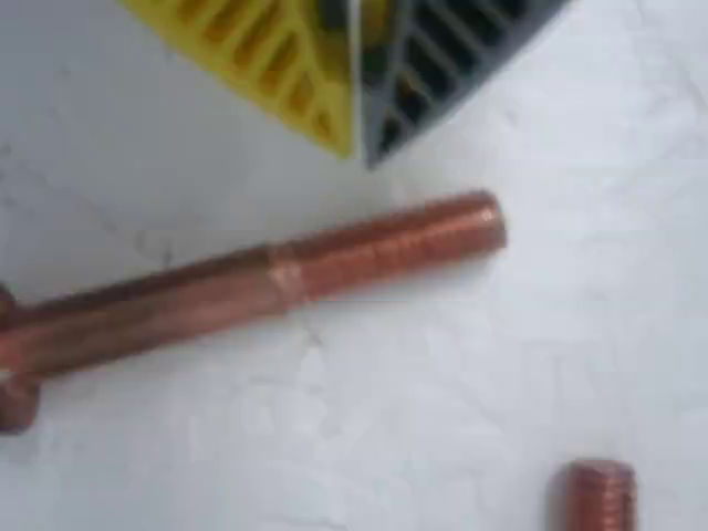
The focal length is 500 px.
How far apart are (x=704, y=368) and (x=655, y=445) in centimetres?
2.6

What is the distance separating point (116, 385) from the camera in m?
0.151

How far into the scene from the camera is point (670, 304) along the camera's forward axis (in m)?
0.147

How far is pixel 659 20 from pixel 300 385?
160 millimetres

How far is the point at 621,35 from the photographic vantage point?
159 mm

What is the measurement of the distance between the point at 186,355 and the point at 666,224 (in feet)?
0.488

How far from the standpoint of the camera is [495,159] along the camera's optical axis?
0.155m

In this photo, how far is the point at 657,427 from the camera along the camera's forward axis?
141mm

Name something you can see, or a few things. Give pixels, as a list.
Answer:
- bolt (278,278)

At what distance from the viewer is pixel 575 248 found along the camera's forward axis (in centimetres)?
15.1

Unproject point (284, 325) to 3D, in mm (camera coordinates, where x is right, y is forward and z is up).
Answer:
(-17, 151, -20)

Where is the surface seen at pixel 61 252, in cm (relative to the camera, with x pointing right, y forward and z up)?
(-8.7, 15.7, 0.2)

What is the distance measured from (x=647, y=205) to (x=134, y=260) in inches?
6.18

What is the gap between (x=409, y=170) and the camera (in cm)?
15.7

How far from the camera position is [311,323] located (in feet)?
0.496
